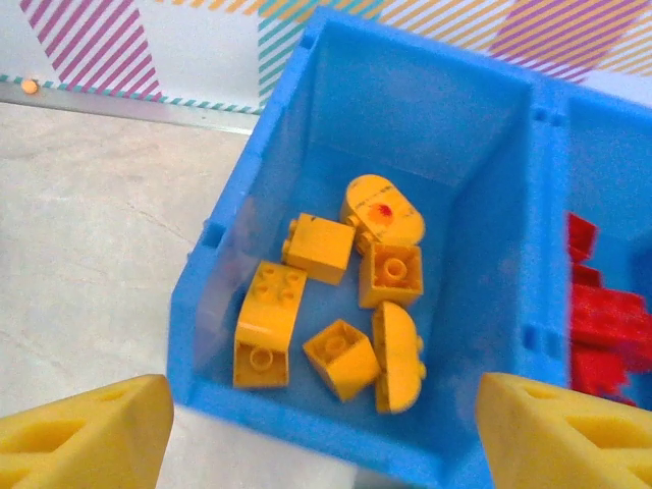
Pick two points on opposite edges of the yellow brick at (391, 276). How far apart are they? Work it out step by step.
Physical size ≈ 3.6 cm
Opposite edges: (391, 245), (391, 301)
Apparent size = 301 − 245 = 56 px
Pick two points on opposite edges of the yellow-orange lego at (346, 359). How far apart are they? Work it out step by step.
Physical size ≈ 4.2 cm
Opposite edges: (324, 330), (365, 385)
Apparent size = √((365 − 324)² + (385 − 330)²) = 69 px
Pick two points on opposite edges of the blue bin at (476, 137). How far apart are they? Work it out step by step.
Physical size ≈ 23.7 cm
Opposite edges: (354, 461), (491, 60)
Apparent size = √((491 − 354)² + (461 − 60)²) = 424 px
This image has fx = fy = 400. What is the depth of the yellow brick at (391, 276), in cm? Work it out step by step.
Depth = focal length × physical size ÷ apparent size = 400 × 3.6 ÷ 56 = 25.7 cm
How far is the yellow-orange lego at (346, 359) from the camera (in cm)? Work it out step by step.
Depth = focal length × physical size ÷ apparent size = 400 × 4.2 ÷ 69 = 24.3 cm
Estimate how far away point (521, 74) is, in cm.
23.9
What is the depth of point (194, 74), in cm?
33.8
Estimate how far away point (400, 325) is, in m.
0.246
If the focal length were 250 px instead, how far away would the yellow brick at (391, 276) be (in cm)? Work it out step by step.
Depth = focal length × physical size ÷ apparent size = 250 × 3.6 ÷ 56 = 16.1 cm
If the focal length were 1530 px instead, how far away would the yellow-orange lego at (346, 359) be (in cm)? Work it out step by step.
Depth = focal length × physical size ÷ apparent size = 1530 × 4.2 ÷ 69 = 93.1 cm
